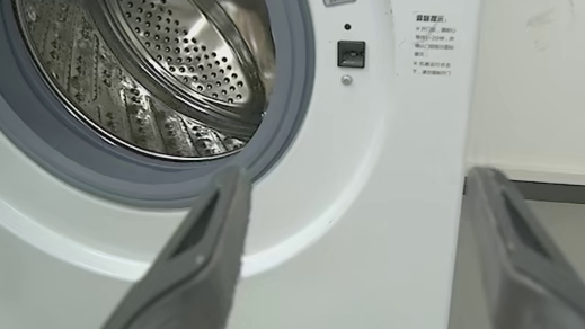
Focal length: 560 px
Input: Calculate the distance from the point at [0, 319] to the point at [185, 175]. [inches]
Output: 12.8in
Input: The point at [185, 175] or the point at [0, 319], farther from camera?
Output: the point at [0, 319]
Input: As seen in the photo, which lies farther from the camera: the point at [297, 160] or the point at [255, 103]?
Output: the point at [255, 103]
Input: Camera-wise, the point at [443, 193] or the point at [139, 317], which is closer?
Output: the point at [139, 317]
Input: If I drew a straight line from the point at [255, 103] to the point at [355, 6], how long would it be in inches?
Output: 19.4in
Input: Estimate the true distance between the point at [443, 193] and the point at [297, 160]. [inches]
Output: 5.3in
Input: How far is the point at [355, 6] from where the picture was taken in inches?
Output: 16.9in
